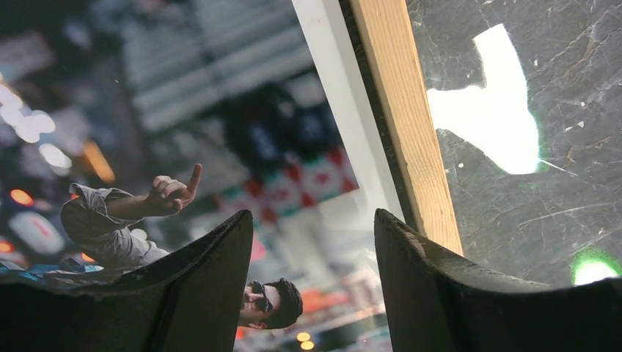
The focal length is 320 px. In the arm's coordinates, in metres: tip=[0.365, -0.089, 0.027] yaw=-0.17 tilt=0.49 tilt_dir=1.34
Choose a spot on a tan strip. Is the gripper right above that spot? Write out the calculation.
Tan strip: pixel (381, 15)
Where the gripper would land: (311, 204)
Error right in the picture ≈ 0.025 m
Error up in the picture ≈ 0.084 m
Picture right, in the arm's axes = (cos(yaw), sin(yaw)) = (cos(-0.17), sin(-0.17)) = (0.986, -0.169)
Picture up, in the arm's axes = (-sin(yaw), cos(yaw)) = (0.169, 0.986)
Move = error right × picture right + error up × picture up = 0.025 × (0.986, -0.169) + 0.084 × (0.169, 0.986) = (0.039, 0.079) m
Goal = tip + move = (0.365, -0.089) + (0.039, 0.079) = (0.404, -0.010) m
Length of the move = √(0.039² + 0.079²) = 0.088 m
Lined up (within 0.02 m)? 0.088 ≥ 0.02, so no
